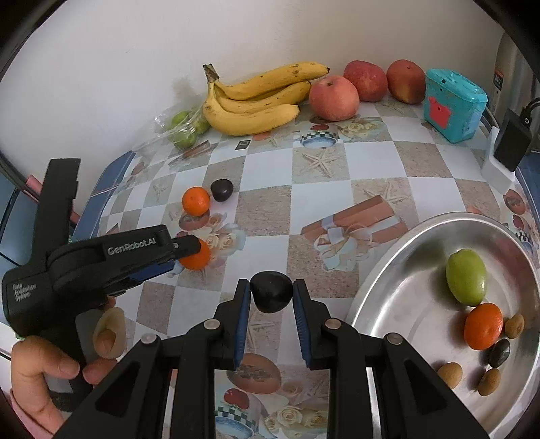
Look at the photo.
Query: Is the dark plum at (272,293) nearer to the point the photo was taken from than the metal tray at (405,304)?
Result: yes
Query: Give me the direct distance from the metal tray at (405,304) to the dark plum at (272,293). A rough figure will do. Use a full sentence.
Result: In the real scene, the metal tray at (405,304) and the dark plum at (272,293) are separated by 5 in, point to point.
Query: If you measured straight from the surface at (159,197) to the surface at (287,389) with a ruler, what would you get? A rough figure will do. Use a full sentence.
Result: The actual distance between the surface at (159,197) and the surface at (287,389) is close to 13 in.
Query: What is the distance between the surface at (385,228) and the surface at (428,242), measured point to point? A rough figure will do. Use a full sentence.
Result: The actual distance between the surface at (385,228) and the surface at (428,242) is close to 2 in.
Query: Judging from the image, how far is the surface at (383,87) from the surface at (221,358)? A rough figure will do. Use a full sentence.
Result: Going straight from the surface at (383,87) to the surface at (221,358) covers 15 in.
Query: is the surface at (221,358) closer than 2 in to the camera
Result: no
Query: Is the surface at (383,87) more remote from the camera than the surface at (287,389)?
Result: yes
